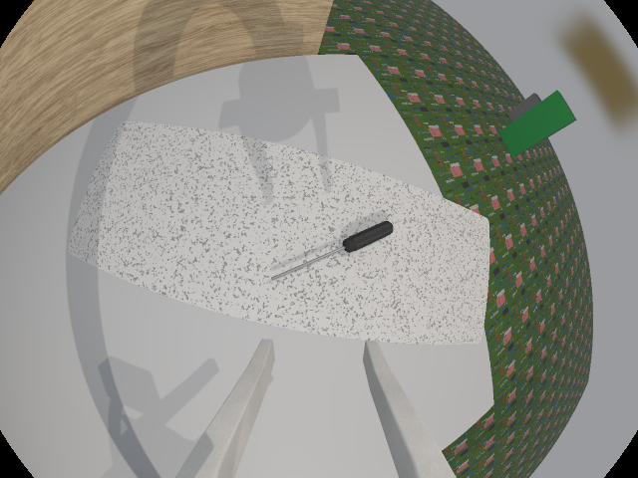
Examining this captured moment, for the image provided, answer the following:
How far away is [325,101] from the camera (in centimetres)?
29.6

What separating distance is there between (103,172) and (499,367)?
214.5cm

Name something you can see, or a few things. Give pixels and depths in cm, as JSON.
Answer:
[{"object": "screwdriver", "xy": [353, 243], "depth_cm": 24.2}]

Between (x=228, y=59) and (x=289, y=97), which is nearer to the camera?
(x=289, y=97)

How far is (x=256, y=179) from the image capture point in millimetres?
251

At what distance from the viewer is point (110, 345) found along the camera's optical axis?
6.85 inches

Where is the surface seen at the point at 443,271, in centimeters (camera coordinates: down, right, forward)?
(4.4, 16.7, 27.9)

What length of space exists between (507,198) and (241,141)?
207.3 centimetres

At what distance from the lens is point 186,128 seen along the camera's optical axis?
0.245 m

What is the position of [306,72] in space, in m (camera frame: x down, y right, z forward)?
(-0.267, -0.020, 0.303)

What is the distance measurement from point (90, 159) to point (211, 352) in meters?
0.324

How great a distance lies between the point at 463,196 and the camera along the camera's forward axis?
132.0 centimetres

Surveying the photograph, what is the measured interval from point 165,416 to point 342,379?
21.9 cm

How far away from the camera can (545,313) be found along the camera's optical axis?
1.374m

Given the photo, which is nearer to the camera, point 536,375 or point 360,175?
point 360,175

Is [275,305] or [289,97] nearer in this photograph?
[275,305]

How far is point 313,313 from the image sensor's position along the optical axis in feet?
0.771

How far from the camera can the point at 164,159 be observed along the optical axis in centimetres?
23.2
